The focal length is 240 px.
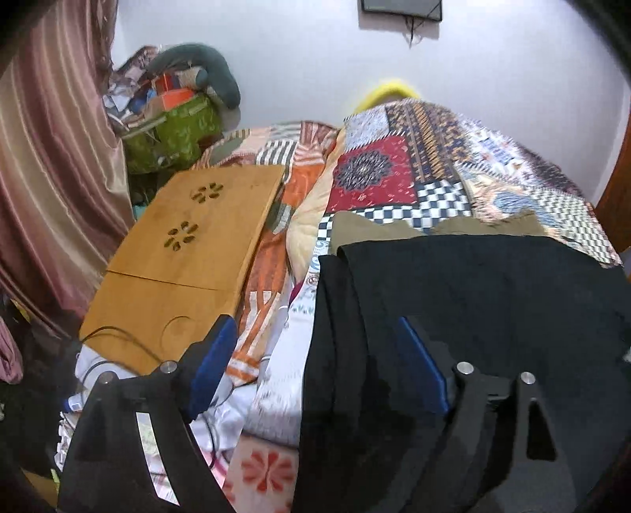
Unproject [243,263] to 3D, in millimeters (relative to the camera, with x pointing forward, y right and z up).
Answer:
(368, -116, -12)

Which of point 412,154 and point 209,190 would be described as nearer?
point 412,154

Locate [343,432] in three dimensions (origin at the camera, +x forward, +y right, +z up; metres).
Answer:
(0.135, 0.019, -0.123)

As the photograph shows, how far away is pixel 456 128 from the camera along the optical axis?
17.38 inches

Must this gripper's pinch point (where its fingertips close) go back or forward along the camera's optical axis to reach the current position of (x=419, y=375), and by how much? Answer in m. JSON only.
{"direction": "back", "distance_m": 0.053}

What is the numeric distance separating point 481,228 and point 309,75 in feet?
4.04

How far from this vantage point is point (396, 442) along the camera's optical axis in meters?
0.12

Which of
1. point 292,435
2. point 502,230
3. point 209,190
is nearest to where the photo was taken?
point 292,435

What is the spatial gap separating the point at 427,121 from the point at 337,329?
1.682ft

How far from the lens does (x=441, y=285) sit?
0.20 meters

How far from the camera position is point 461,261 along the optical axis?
20.2 cm

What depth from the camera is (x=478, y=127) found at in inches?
18.55

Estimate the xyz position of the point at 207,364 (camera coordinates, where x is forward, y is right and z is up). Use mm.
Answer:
(74, -39, -39)

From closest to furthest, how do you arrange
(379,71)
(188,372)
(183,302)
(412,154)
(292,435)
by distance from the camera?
(188,372) → (292,435) → (183,302) → (412,154) → (379,71)

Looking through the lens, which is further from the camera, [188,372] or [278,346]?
[278,346]

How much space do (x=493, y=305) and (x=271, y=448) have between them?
0.750 feet

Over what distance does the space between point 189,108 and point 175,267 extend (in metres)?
1.03

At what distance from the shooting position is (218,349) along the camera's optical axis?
8.5 cm

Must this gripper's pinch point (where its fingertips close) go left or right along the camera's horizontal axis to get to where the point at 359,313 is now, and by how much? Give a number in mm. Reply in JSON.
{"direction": "right", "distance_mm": 36}

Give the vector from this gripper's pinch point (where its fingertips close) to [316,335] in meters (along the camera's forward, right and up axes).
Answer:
(0.062, 0.000, -0.032)

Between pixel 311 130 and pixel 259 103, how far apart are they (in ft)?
2.41

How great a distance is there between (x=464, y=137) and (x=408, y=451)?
0.58 meters

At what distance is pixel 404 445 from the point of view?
0.12 metres

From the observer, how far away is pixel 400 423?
13.2 centimetres

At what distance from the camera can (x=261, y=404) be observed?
165mm

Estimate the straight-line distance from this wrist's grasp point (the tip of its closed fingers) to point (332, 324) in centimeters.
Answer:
6.9

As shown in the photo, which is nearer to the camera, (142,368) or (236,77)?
(142,368)
